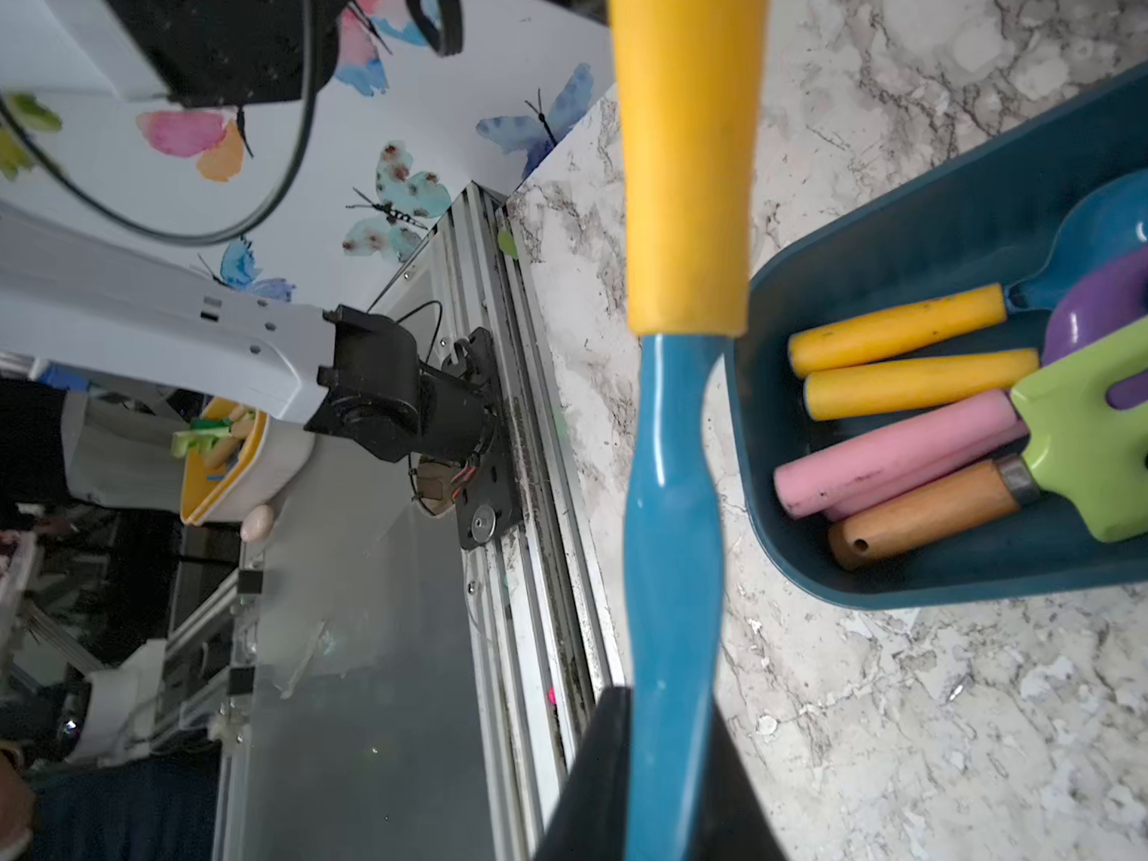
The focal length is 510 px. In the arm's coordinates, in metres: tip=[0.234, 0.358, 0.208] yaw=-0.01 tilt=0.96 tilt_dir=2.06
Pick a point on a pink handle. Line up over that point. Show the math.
Pink handle: pixel (885, 458)
Going straight down, the gripper lands at: (868, 660)
Error right in the picture ≈ 0.027 m
Error up in the picture ≈ 0.080 m
Picture right, in the arm's axes = (cos(yaw), sin(yaw)) = (cos(-0.01), sin(-0.01)) = (1.000, -0.010)
Picture up, in the arm's axes = (-sin(yaw), cos(yaw)) = (0.010, 1.000)
Move = error right × picture right + error up × picture up = 0.027 × (1.000, -0.010) + 0.080 × (0.010, 1.000) = (0.028, 0.080) m
Target = tip + move = (0.234, 0.358) + (0.028, 0.080) = (0.262, 0.438) m
Length of the move = √(0.028² + 0.080²) = 0.085 m
Lined up before moving (within 0.02 m)? 0.085 ≥ 0.02, so no
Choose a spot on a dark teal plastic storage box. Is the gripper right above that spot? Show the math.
Dark teal plastic storage box: pixel (960, 231)
Going straight down, the gripper lands at: (868, 660)
Error right in the picture ≈ 0.073 m
Error up in the picture ≈ 0.184 m
Picture right, in the arm's axes = (cos(yaw), sin(yaw)) = (cos(-0.01), sin(-0.01)) = (1.000, -0.010)
Picture up, in the arm's axes = (-sin(yaw), cos(yaw)) = (0.010, 1.000)
Move = error right × picture right + error up × picture up = 0.073 × (1.000, -0.010) + 0.184 × (0.010, 1.000) = (0.075, 0.183) m
Target = tip + move = (0.234, 0.358) + (0.075, 0.183) = (0.309, 0.541) m
Length of the move = √(0.075² + 0.183²) = 0.198 m
Lined up (within 0.02 m)? 0.198 ≥ 0.02, so no
